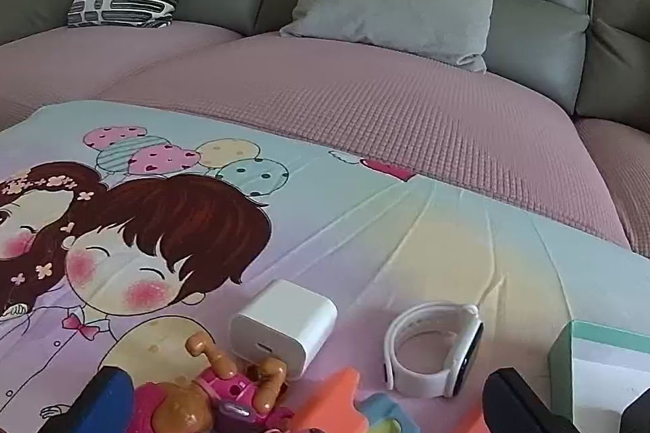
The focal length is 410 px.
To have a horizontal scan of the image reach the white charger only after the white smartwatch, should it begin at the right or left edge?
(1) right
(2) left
(1)
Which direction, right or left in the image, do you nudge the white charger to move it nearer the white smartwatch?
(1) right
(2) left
(1)
